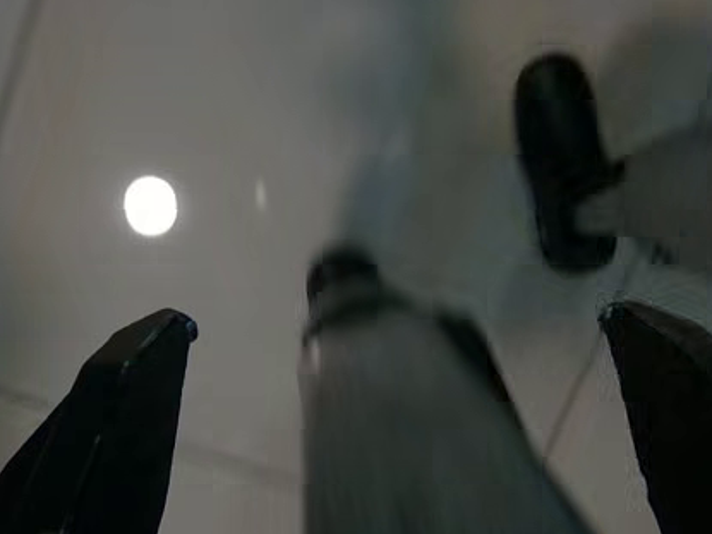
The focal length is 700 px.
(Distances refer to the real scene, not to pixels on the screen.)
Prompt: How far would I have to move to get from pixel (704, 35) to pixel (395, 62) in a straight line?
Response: Around 29.1 cm, point to point.

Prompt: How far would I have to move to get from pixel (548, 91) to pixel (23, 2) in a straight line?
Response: Around 47.1 cm, point to point.

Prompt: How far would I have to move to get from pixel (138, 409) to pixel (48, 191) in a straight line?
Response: Around 59.7 cm, point to point.

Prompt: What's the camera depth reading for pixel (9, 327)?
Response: 64.1 cm.

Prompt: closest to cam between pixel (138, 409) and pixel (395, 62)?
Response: Looks like pixel (138, 409).

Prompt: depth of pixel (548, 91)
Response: It's about 62.4 cm away.

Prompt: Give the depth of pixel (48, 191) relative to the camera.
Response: About 62.2 cm.

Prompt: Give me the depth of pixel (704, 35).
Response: I'd estimate 64.7 cm.

